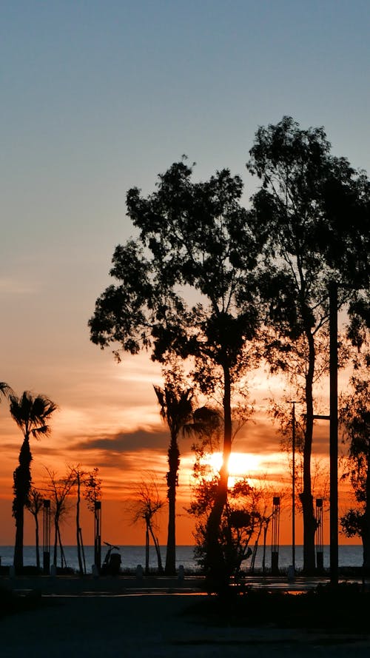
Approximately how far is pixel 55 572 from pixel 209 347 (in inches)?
619

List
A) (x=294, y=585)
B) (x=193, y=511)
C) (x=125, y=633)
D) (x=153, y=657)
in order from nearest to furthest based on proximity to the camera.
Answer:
1. (x=153, y=657)
2. (x=125, y=633)
3. (x=294, y=585)
4. (x=193, y=511)

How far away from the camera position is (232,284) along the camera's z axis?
48.8 metres

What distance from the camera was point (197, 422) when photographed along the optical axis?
6862 centimetres

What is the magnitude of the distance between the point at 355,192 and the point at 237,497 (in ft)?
115

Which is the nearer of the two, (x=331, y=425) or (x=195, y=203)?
(x=331, y=425)

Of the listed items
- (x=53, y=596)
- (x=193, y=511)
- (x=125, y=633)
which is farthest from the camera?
(x=193, y=511)

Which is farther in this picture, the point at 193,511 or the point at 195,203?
the point at 193,511

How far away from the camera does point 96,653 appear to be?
17.8m

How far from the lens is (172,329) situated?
159ft

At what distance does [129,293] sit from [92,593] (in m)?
17.8

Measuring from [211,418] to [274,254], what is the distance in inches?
538

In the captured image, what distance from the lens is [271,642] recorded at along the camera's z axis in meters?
19.2

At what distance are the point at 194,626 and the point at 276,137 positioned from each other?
33.2m

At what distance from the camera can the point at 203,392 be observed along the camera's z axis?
48656mm

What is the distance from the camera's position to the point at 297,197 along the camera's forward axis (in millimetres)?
50469

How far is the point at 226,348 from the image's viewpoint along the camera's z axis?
155 ft

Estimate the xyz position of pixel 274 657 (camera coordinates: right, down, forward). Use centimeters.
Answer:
(150, 552, 1689)

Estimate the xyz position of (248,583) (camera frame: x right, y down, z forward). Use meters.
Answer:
(2.62, 10.55, 41.66)

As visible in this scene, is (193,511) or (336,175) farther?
(193,511)

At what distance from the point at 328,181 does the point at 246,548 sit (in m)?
25.8

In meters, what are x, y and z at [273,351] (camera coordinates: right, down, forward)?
(4.28, 1.11, 48.59)

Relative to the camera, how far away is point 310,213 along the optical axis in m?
50.1
